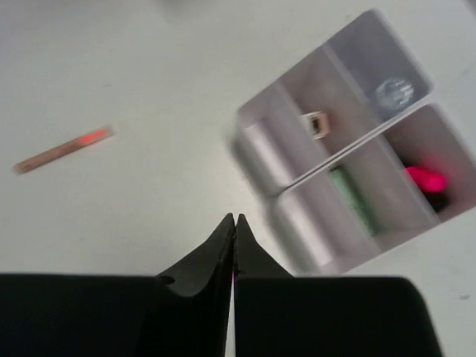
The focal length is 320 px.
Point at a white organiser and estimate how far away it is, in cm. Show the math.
Location: (335, 81)
Opposite edges: (296, 65), (404, 241)
Size in the image = √((404 - 296)² + (241 - 65)²) = 206 px
Real size ≈ 19.3 cm
Distance from the camera = focal length × real size / size in the image = 320 × 19.3 / 206 = 30.0 cm
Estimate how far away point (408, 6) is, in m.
0.441
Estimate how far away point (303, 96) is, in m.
0.374
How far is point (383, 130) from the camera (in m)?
0.282
